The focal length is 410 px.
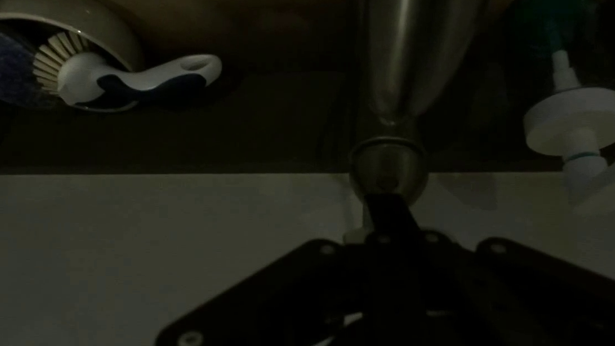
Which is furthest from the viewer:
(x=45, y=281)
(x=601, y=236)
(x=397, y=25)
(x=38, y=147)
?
(x=38, y=147)

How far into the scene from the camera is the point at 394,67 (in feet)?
0.412

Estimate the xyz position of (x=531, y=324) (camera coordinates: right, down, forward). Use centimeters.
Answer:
(4.5, 3.0, 8.1)

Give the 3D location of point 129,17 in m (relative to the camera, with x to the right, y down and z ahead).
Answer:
(-0.158, -0.138, 0.367)

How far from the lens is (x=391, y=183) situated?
23.8cm

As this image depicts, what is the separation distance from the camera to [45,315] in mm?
390

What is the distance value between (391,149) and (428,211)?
0.126 m

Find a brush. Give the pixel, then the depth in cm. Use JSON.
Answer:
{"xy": [137, 82], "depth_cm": 35.6}

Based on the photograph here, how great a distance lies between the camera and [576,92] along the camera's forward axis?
0.811ft

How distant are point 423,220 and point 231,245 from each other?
174mm

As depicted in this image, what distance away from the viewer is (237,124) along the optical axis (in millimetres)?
405

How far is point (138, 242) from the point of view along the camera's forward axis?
397 millimetres

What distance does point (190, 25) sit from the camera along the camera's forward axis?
0.369 m

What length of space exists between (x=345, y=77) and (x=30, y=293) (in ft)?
1.227

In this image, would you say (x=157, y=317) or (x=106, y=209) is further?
(x=106, y=209)

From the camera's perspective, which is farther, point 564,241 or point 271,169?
point 271,169

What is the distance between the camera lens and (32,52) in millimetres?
349

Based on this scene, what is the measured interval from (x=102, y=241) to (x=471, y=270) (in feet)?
1.286
